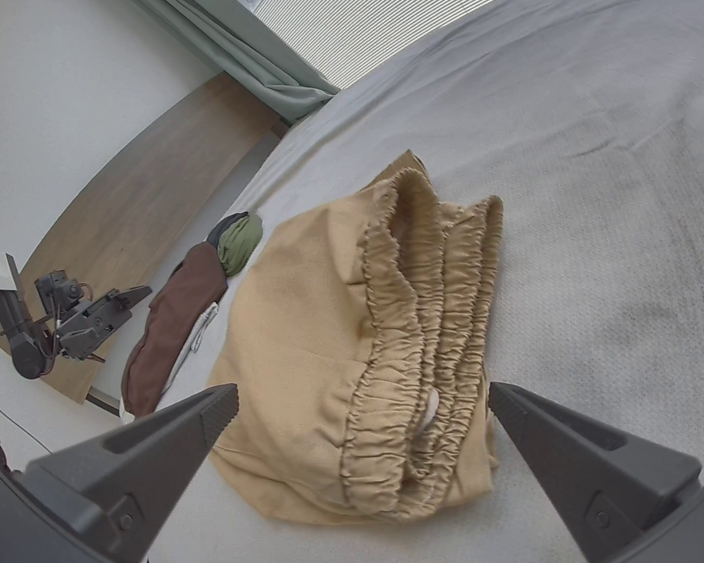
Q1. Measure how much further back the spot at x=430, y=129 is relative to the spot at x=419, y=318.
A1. Roughly 14.1 centimeters.

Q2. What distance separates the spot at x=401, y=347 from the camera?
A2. Roughly 12.0 centimeters.

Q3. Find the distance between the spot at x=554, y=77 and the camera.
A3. Roughly 16.4 centimeters.

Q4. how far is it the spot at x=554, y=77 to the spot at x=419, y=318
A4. Roughly 25.3 centimeters.

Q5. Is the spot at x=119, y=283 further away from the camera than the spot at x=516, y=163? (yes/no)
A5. Yes.

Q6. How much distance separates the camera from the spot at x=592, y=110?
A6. Roughly 12.2 centimeters.

